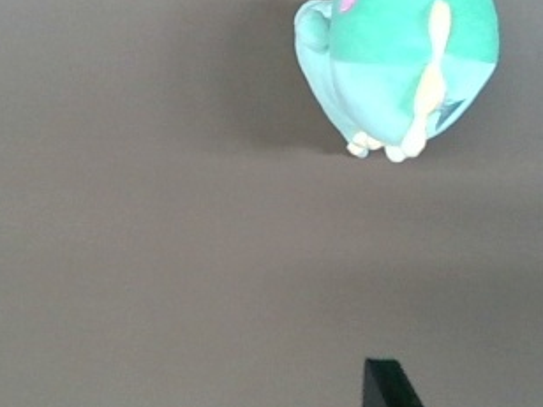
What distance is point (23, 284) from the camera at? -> 60.0 cm
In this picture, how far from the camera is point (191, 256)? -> 60.4 cm
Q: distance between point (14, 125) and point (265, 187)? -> 22.2 cm
